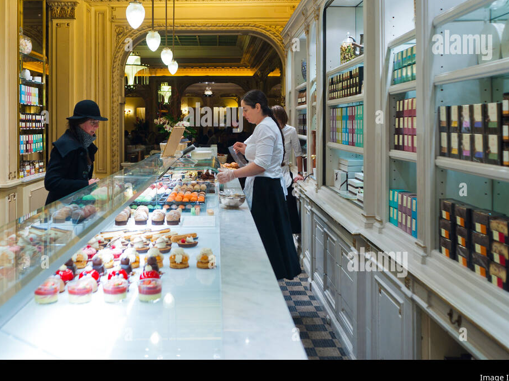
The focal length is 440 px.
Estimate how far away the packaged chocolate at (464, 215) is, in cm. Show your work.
Endpoints: (463, 203), (463, 227)
Real size ≈ 10.5 cm
Size in the image = 227 - 203 = 24 px
Distance from the camera = focal length · real size / size in the image = 440 · 10.5 / 24 = 192.5 cm
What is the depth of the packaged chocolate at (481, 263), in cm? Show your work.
Endpoints: (472, 252), (487, 277)
Real size ≈ 12.0 cm
Size in the image = √((487 - 472)² + (277 - 252)²) = 29 px
Distance from the camera = focal length · real size / size in the image = 440 · 12.0 / 29 = 182.1 cm
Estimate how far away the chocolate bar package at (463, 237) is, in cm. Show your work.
Endpoints: (456, 225), (469, 249)
Real size ≈ 11.6 cm
Size in the image = √((469 - 456)² + (249 - 225)²) = 27 px
Distance from the camera = focal length · real size / size in the image = 440 · 11.6 / 27 = 189.0 cm
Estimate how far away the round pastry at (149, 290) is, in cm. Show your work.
Endpoints: (137, 289), (161, 289)
Real size ≈ 8.3 cm
Size in the image = 161 - 137 = 24 px
Distance from the camera = focal length · real size / size in the image = 440 · 8.3 / 24 = 152.2 cm
